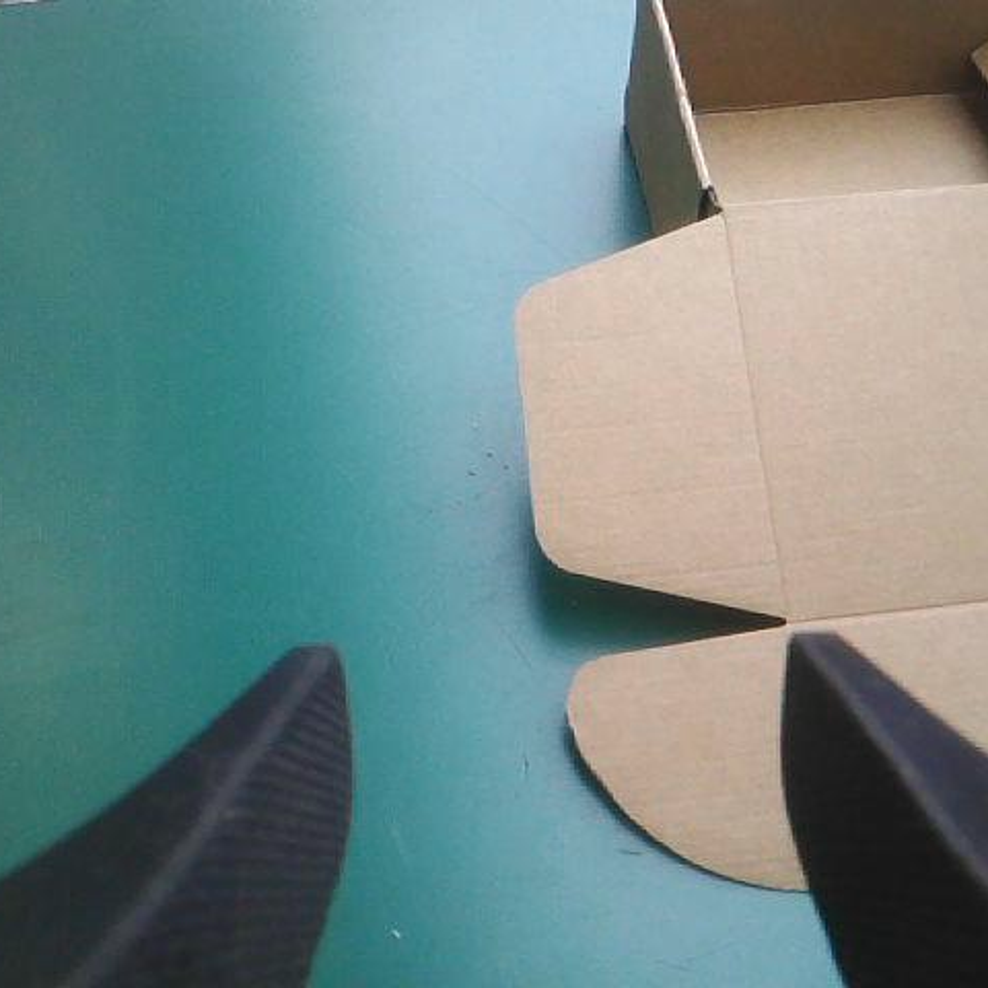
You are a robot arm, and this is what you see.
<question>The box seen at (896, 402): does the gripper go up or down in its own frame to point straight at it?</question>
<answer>Down.</answer>
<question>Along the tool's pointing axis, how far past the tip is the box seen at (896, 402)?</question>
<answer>Roughly 272 mm.</answer>
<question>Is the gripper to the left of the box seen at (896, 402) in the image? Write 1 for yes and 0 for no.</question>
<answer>1</answer>
